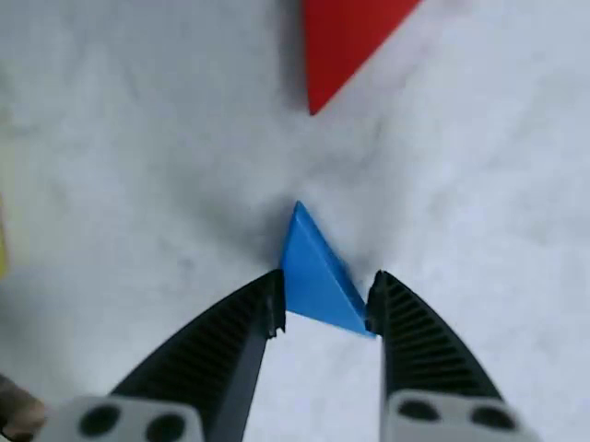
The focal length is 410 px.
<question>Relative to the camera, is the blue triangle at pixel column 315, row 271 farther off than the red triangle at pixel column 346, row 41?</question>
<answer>Yes</answer>
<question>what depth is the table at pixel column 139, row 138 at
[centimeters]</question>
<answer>About 12.4 cm</answer>
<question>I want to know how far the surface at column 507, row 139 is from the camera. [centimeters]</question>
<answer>About 12.8 cm</answer>
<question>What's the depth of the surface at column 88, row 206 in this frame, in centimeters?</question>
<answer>About 13.3 cm</answer>
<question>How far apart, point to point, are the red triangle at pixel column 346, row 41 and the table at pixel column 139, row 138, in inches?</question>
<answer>About 2.6 in</answer>
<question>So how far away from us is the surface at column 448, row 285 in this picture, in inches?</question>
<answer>About 5.9 in</answer>
